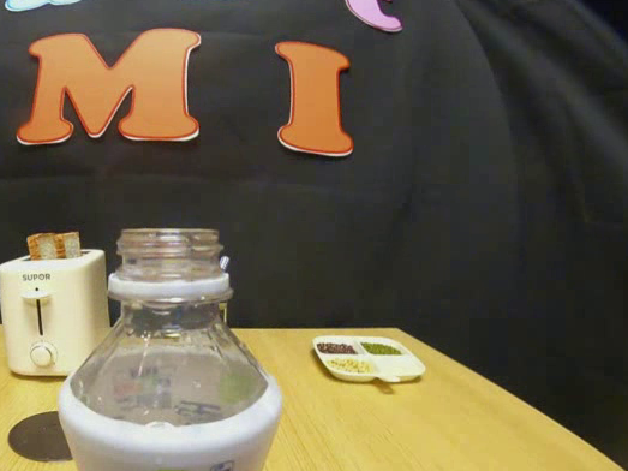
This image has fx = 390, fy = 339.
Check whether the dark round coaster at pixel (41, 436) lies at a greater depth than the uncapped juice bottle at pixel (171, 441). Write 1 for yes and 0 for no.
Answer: 1
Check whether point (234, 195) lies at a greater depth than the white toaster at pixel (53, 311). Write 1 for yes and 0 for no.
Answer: 1
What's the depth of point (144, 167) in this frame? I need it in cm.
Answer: Its depth is about 61.4 centimetres.
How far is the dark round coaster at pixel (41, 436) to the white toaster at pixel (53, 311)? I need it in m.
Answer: My estimate is 0.172 metres.
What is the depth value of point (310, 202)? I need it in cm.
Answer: That's 71.3 centimetres.
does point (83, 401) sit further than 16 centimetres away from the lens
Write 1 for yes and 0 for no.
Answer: 0
